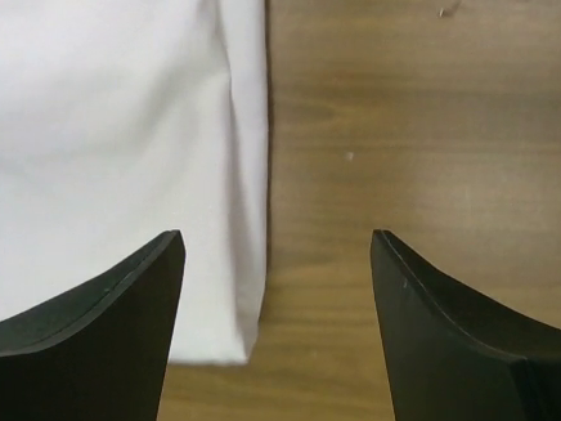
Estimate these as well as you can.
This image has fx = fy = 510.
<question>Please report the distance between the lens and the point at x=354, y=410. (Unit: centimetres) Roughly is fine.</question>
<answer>29</answer>
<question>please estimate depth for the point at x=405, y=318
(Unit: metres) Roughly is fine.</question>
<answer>0.10</answer>
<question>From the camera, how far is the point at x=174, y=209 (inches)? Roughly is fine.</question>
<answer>10</answer>
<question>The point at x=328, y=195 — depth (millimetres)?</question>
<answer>241</answer>
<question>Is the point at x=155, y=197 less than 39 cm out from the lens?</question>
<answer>yes</answer>
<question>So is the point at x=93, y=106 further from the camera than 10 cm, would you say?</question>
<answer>yes</answer>
